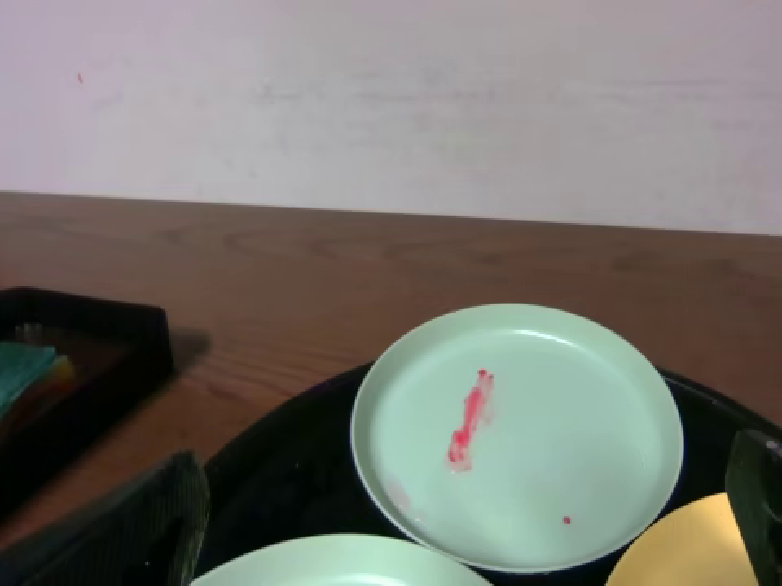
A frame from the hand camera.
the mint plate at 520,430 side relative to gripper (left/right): right
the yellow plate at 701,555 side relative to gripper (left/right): right
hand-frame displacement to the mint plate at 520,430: right: 2 inches, then down: 5 inches, then forward: 7 inches
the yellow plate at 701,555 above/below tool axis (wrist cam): down: 6 inches
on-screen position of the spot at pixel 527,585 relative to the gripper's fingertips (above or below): below
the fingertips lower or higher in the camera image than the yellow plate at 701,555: higher
